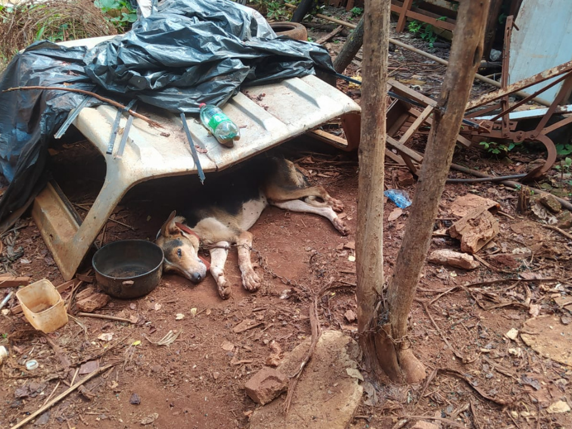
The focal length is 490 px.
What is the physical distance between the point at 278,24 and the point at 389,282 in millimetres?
5311

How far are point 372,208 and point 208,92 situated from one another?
2.30 m

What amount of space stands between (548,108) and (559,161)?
0.63 meters

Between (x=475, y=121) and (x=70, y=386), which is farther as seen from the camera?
(x=475, y=121)

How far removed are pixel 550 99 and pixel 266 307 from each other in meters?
4.59

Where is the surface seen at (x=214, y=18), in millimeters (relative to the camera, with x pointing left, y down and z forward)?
(661, -1828, 4574)

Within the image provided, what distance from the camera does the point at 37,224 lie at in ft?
14.5

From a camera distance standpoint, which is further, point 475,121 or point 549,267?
point 475,121

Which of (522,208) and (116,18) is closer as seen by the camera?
(522,208)

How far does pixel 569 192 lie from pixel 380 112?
320 centimetres

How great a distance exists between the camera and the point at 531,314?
3.26m

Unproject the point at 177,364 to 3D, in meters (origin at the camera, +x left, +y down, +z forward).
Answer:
(0.69, 0.97, 3.17)

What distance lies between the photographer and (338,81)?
6.98 metres

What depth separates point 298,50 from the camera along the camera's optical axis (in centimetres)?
489

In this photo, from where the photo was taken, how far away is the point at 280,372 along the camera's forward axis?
9.32 ft

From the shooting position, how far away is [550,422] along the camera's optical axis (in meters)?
2.56

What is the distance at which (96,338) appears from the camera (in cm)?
339

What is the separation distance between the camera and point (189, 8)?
4.63m

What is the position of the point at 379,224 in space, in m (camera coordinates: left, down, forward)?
(-0.47, 0.05, 2.47)

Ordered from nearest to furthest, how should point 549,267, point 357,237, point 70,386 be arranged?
point 357,237 → point 70,386 → point 549,267

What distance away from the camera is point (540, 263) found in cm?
369

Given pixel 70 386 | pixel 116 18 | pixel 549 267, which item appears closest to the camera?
pixel 70 386

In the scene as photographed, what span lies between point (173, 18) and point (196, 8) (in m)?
0.36
